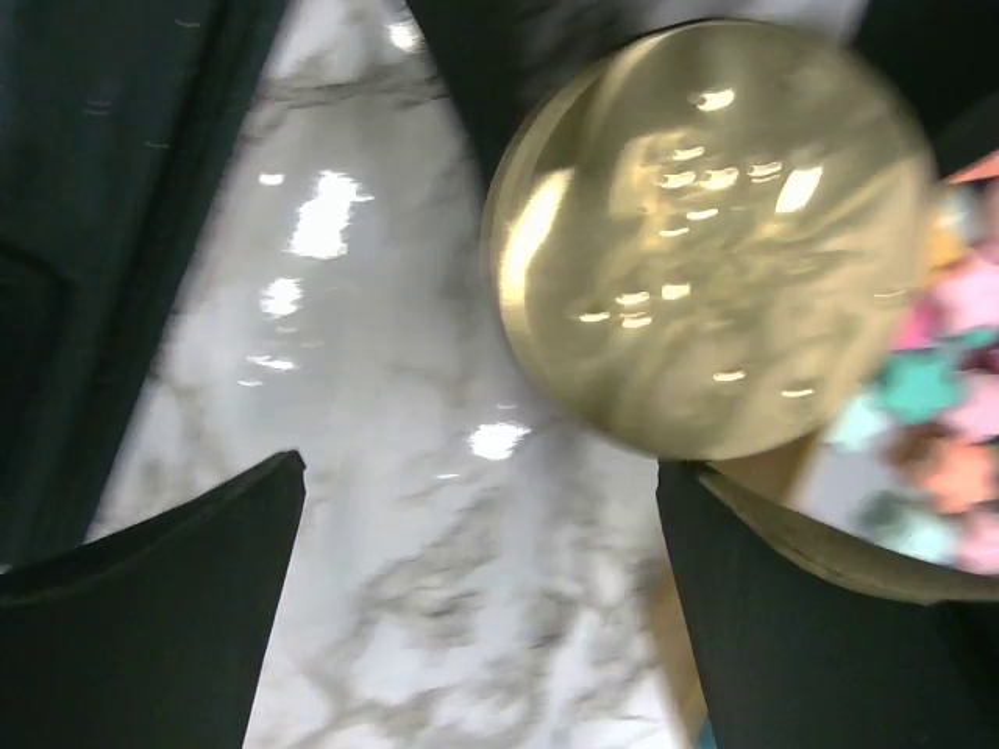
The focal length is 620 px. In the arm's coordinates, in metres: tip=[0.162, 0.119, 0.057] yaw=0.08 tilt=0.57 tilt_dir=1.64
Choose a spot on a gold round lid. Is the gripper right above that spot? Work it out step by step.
Gold round lid: at (709, 209)
Spot straight below the gripper: (483, 395)
Error right in the image ≈ 0.045 m
Error up in the image ≈ 0.059 m
Image right, in the arm's axes = (cos(yaw), sin(yaw)) = (cos(0.08), sin(0.08)) = (0.997, 0.080)
Image up, in the arm's axes = (-sin(yaw), cos(yaw)) = (-0.080, 0.997)
Move = error right × image right + error up × image up = 0.045 × (0.997, 0.080) + 0.059 × (-0.080, 0.997) = (0.040, 0.062) m
Goal = tip + move = (0.162, 0.119) + (0.040, 0.062) = (0.202, 0.181) m
Distance to move = √(0.040² + 0.062²) = 0.074 m
Lined up (within 0.02 m)? 0.074 ≥ 0.02, so no
